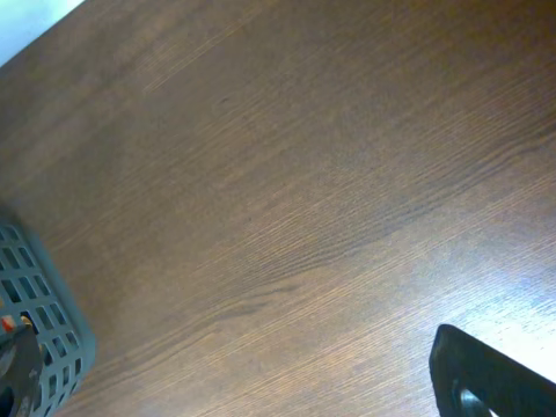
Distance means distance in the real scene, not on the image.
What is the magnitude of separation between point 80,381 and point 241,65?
392 millimetres

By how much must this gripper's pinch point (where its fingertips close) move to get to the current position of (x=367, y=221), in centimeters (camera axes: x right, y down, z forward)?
(10.0, -2.1, 30.1)

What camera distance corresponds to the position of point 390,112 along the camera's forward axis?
1.301ft

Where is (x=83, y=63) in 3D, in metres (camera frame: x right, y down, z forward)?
(-0.236, -0.177, 0.432)

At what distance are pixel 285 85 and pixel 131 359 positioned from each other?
1.161 ft

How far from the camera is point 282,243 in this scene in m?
0.403

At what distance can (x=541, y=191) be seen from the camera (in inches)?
15.01

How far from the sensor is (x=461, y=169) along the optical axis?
1.275ft

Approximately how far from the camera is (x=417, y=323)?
0.389 meters

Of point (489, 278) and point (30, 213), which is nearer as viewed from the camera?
point (489, 278)

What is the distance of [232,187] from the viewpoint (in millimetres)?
410

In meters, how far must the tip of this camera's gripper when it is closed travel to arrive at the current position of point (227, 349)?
0.337

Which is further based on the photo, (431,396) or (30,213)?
(30,213)

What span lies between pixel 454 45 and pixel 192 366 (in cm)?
43.3

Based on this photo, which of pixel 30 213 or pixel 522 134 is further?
pixel 30 213

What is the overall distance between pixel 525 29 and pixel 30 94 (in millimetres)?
550

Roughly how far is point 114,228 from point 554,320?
0.458 m

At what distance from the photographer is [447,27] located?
0.393 metres

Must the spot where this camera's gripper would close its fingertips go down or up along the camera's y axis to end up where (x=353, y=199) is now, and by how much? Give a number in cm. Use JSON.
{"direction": "up", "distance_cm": 4.3}

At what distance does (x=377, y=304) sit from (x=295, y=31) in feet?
0.982

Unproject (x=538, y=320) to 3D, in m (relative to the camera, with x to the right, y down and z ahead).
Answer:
(0.244, 0.105, 0.379)

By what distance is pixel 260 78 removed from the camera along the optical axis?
0.410m

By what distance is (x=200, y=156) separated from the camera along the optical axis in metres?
0.414

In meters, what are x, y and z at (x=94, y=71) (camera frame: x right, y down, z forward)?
(-0.221, -0.166, 0.430)

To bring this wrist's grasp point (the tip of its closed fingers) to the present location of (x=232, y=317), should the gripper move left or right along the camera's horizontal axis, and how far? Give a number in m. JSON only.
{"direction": "left", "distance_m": 0.041}
